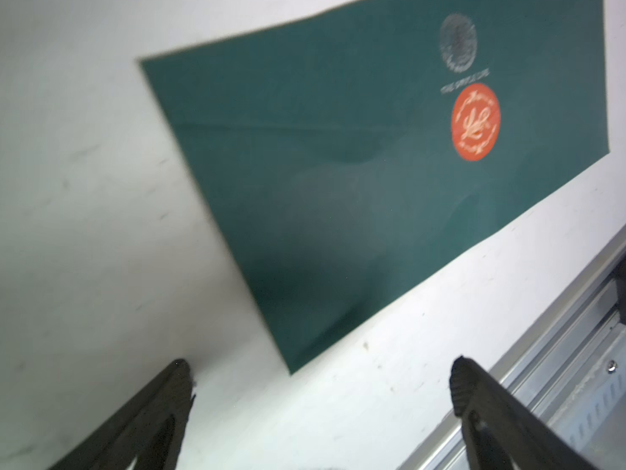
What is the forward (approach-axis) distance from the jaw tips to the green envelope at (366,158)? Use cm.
4.3 cm from the fingertips.
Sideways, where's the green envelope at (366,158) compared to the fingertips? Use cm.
About 1.5 cm right, I think.
